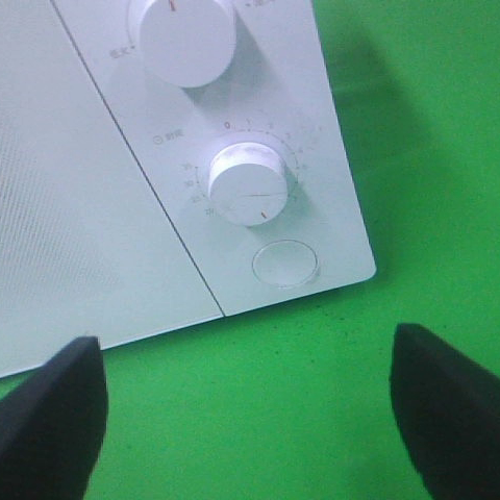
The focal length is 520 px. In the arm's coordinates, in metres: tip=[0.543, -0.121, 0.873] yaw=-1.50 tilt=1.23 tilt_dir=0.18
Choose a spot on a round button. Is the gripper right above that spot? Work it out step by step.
Round button: pixel (285, 264)
Where the gripper would land: below the picture
Offset right in the picture: about 0.001 m
Offset up in the picture: about 0.133 m
Picture right, in the arm's axes = (cos(yaw), sin(yaw)) = (cos(-1.50), sin(-1.50)) = (0.071, -0.997)
Picture up, in the arm's axes = (-sin(yaw), cos(yaw)) = (0.997, 0.071)
Move = offset right * picture right + offset up * picture up = 0.001 * (0.071, -0.997) + 0.133 * (0.997, 0.071) = (0.133, 0.008) m
New position = tip + move = (0.543, -0.121) + (0.133, 0.008) = (0.676, -0.113) m
Length of the move = sqrt(0.133^2 + 0.008^2) = 0.133 m
Lined up (within 0.02 m)? 0.133 >= 0.02, so no
